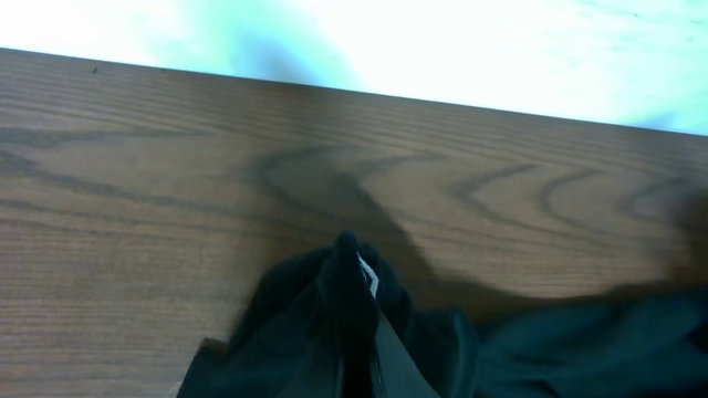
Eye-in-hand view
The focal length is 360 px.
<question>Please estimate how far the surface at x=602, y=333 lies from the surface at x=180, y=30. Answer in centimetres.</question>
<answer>about 45.9 cm</answer>
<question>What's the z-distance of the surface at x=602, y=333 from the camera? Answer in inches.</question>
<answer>about 13.0 in</answer>
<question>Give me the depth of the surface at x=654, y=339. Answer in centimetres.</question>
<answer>about 33.7 cm</answer>
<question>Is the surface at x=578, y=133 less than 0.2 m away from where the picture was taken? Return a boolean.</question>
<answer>false</answer>
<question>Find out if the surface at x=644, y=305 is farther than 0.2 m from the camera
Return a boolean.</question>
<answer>true</answer>
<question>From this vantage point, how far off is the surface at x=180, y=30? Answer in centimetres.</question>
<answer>about 29.4 cm</answer>
